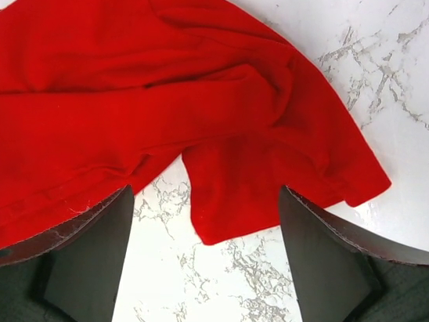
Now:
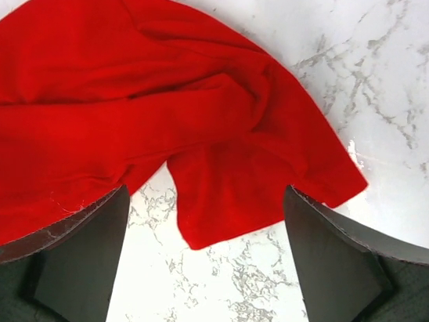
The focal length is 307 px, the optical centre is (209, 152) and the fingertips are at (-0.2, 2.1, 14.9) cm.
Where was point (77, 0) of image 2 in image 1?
out of view
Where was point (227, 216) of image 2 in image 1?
[242, 212]
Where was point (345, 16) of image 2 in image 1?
[375, 8]
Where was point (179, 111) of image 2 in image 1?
[197, 103]
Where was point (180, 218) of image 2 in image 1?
[193, 212]
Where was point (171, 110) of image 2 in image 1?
[189, 102]
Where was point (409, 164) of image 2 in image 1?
out of view
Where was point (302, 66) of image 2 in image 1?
[327, 59]
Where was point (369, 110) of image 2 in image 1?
[395, 106]
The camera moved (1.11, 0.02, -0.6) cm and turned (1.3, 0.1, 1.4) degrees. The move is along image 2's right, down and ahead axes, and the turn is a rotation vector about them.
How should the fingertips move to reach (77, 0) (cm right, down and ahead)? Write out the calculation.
Match in image 1: out of view, so can't triangulate
Estimated depth ≈ 20.0 cm
Right of the camera ≈ -8.7 cm
Down from the camera ≈ -10.1 cm
Offset = (right, down, depth) - fingertips = (-8.7, -10.1, 20.0) - (-0.2, 2.1, 14.9) = (-8.5, -12.2, 5.1) cm
If I closed now, would that point be between the fingertips? no
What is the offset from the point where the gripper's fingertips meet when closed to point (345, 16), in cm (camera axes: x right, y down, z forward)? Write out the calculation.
Match in image 1: (375, 8)
Lens distortion: small
Corrected for the turn = (375, 8) rotated by (-1.3, -0.1, -1.4) degrees = (369, 13)
Shift in x = 369 - 345 = 24 px
Pixels from centre = 369 - 209 = 160 px
Depth = (focal length × move right - pixels from centre × move ahead) / shift = (307 × 1.11 - 160 × (-0.6)) / 24 = (340.77 - (-96)) / 24 = 436.77 / 24 = 18.2 cm
Right of the camera ≈ 8.2 cm
Down from the camera ≈ -8.2 cm
Offset = (right, down, depth) - fingertips = (8.2, -8.2, 18.2) - (-0.2, 2.1, 14.9) = (8.4, -10.3, 3.3) cm
If I closed now, would that point be between the fingertips? no
